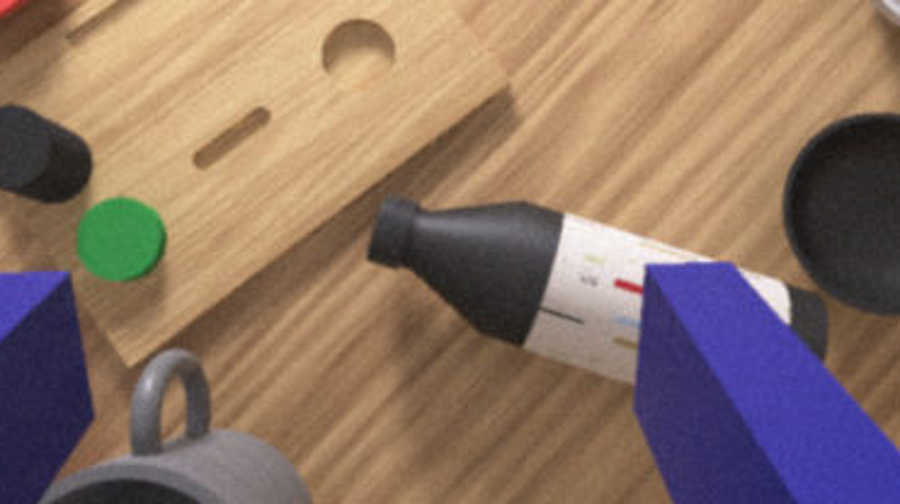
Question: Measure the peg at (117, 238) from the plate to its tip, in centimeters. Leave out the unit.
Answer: 1.0

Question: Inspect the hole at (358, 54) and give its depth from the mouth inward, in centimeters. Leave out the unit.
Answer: 0.6

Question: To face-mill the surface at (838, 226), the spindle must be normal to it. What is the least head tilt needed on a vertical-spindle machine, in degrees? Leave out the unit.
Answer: 0

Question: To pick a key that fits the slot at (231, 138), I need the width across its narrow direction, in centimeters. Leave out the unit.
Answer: 0.9

